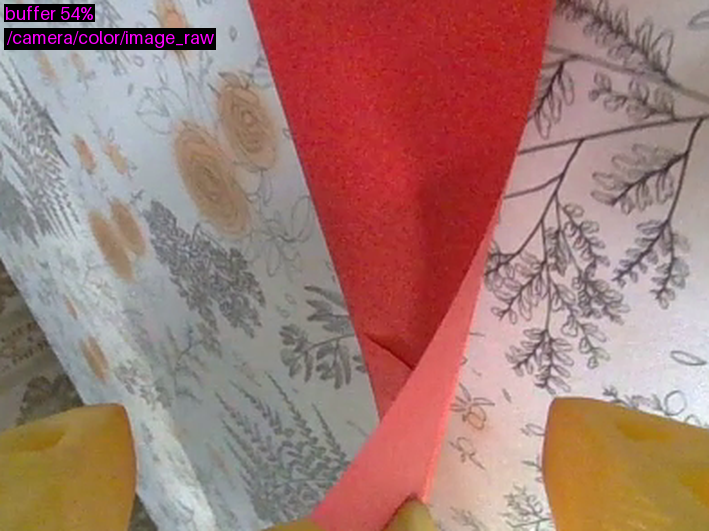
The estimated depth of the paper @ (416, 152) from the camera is 5.7 inches.
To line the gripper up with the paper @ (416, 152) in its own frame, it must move 0.5 inches up.
